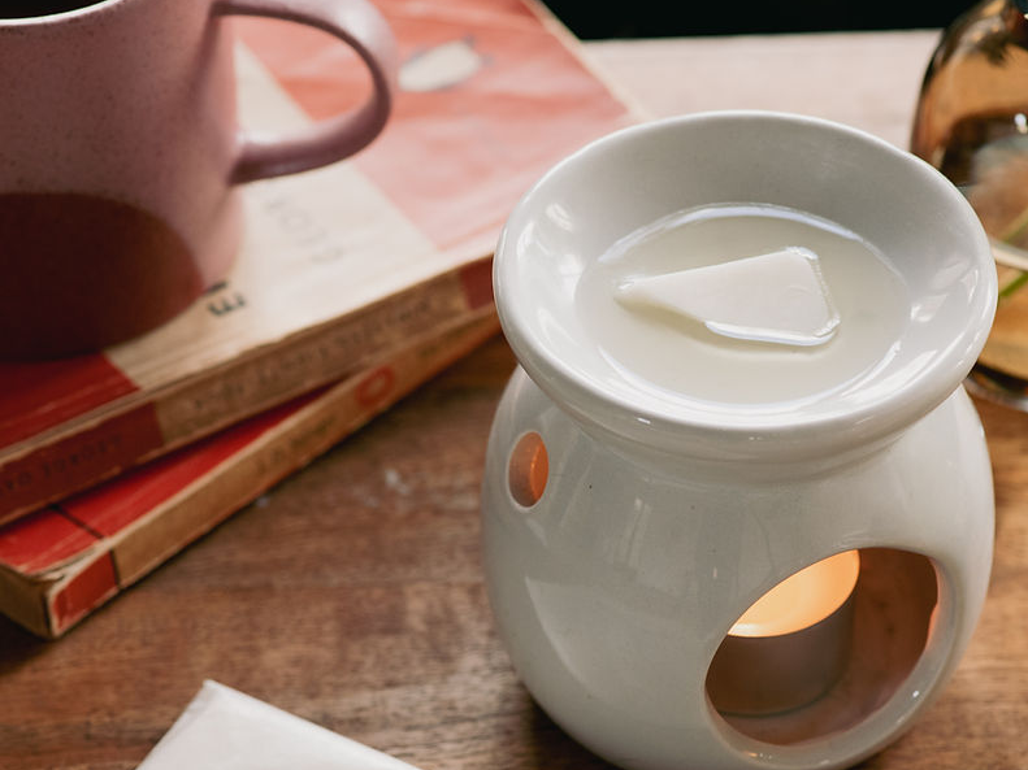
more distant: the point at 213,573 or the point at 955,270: the point at 213,573
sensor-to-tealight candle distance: 464 mm
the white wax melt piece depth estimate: 428 mm
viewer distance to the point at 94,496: 511 mm
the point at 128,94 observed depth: 472 mm
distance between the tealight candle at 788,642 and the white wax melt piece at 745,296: 79 mm
